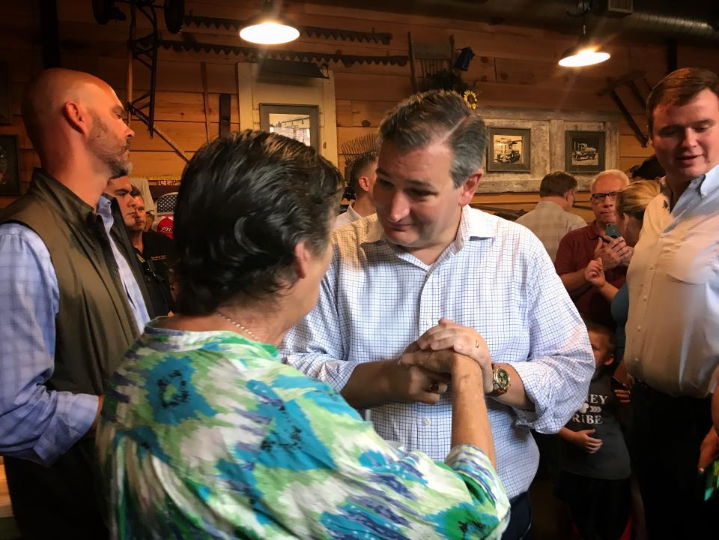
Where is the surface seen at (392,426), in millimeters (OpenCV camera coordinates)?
(76, 366, 1364)

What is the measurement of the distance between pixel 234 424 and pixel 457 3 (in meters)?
5.04

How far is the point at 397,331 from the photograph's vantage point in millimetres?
1415

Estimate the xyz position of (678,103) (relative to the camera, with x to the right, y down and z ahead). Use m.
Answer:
(1.16, -0.60, 2.12)

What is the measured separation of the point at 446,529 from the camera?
30.2 inches

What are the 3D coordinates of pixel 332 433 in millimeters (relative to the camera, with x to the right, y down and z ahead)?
(-34, 204, 729)

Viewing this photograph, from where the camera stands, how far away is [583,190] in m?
6.18

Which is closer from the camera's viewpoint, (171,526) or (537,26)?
(171,526)

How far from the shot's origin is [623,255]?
331cm

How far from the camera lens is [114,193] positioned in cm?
299

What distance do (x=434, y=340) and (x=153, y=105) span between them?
3.76 metres

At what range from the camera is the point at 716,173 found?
2066 millimetres

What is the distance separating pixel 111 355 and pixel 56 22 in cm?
348

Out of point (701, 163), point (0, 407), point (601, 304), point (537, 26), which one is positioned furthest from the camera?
point (537, 26)

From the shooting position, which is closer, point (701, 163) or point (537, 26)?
point (701, 163)

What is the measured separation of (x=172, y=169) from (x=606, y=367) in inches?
134

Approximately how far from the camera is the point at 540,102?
19.5 feet

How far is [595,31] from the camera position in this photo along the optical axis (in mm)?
4973

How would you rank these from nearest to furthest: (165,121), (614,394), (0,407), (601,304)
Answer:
(0,407)
(614,394)
(601,304)
(165,121)

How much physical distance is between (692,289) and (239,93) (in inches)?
147

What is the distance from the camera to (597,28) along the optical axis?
5.07m

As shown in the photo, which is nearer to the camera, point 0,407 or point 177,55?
point 0,407

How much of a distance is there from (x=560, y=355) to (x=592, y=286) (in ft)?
7.04
